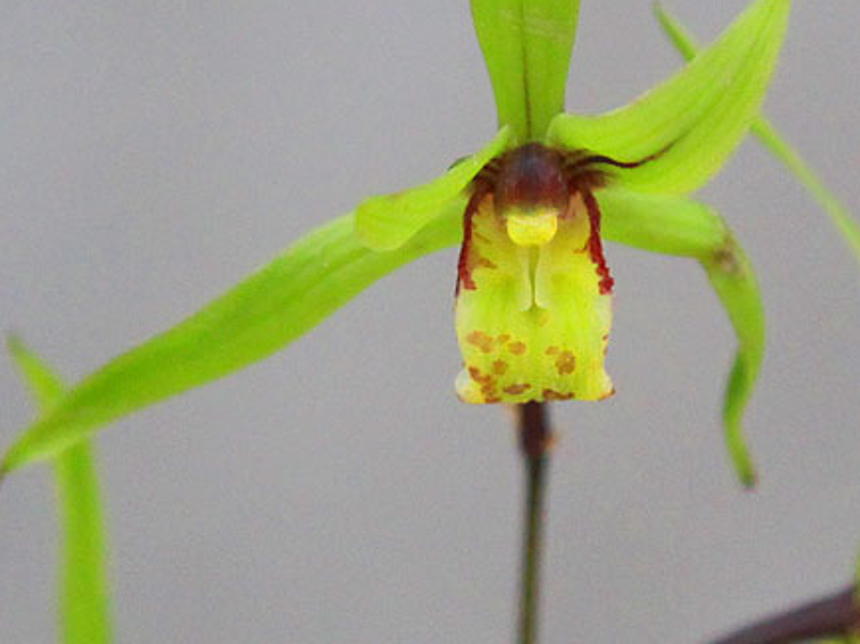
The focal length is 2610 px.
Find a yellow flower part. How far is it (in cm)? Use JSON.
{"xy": [532, 302], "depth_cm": 14.3}
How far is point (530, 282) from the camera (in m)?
0.143
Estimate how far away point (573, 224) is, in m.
0.144
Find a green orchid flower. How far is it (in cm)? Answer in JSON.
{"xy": [534, 145], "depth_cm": 14.2}
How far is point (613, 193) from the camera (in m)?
0.145
